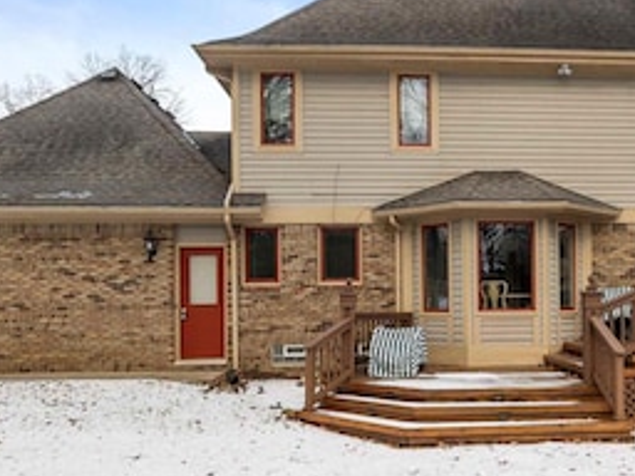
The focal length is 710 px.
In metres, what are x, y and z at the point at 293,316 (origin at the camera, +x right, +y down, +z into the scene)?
(-0.33, 1.22, 11.32)

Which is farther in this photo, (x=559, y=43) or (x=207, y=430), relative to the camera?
(x=559, y=43)

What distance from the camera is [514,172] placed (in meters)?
11.1

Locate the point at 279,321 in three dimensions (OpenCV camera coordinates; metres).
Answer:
(-0.56, 1.30, 11.33)

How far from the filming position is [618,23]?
38.6ft

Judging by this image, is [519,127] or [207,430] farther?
[519,127]

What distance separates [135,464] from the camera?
6.96 metres

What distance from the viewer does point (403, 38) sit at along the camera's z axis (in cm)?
1114

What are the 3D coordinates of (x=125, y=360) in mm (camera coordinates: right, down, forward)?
(-3001, 1937, 11594)

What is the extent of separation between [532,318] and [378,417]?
3371mm

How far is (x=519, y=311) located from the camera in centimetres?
1027

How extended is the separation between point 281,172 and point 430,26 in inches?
136

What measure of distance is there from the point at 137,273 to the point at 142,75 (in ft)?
87.2

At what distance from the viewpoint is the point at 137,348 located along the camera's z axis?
1160 cm

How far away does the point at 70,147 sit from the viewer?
12.9 metres

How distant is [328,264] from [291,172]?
1.58 meters

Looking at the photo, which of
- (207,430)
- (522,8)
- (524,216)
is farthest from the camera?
(522,8)

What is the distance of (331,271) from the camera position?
11.3 m

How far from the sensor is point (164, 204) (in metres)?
11.2

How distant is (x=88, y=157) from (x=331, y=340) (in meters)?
6.02

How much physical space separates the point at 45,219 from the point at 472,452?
770 centimetres

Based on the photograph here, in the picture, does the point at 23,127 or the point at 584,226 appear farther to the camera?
the point at 23,127

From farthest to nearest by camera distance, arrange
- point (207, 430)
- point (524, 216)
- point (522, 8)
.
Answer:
point (522, 8)
point (524, 216)
point (207, 430)
